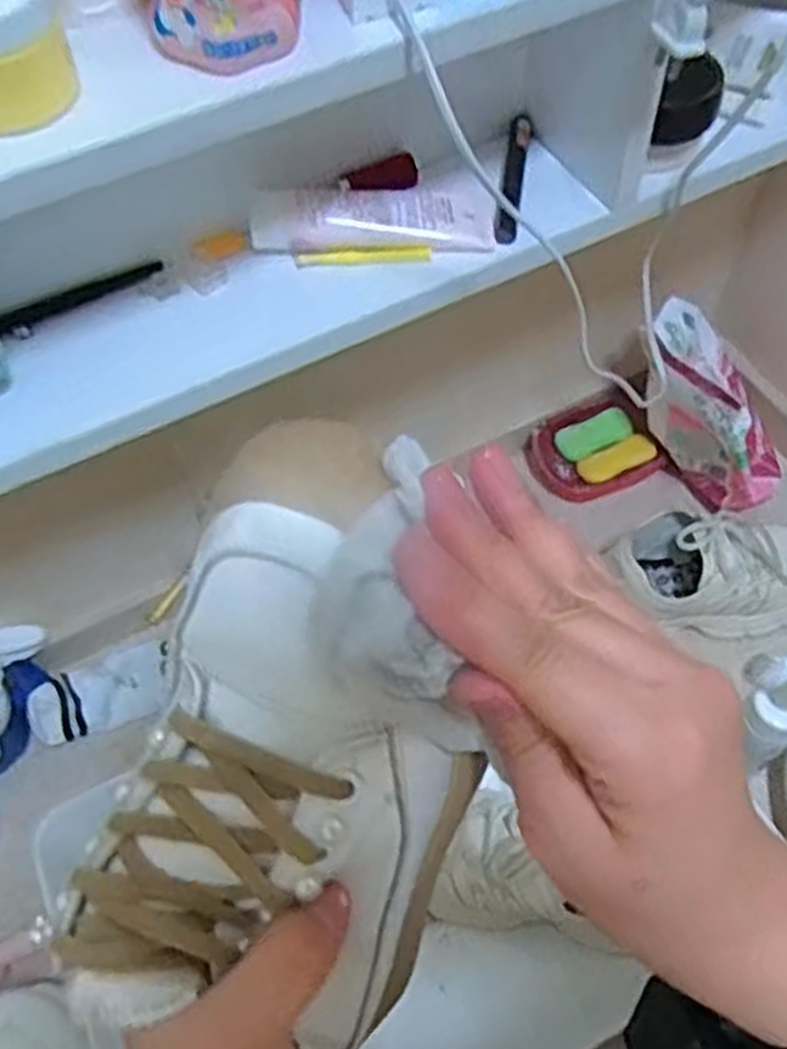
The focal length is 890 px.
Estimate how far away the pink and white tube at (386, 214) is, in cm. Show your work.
Opposite edges: (249, 214), (496, 212)
Actual size ≈ 15.1 cm
Apparent size = √((496 - 249)² + (214 - 212)²) = 247 px
Distance = focal length · actual size / apparent size = 890 · 15.1 / 247 = 54.4 cm
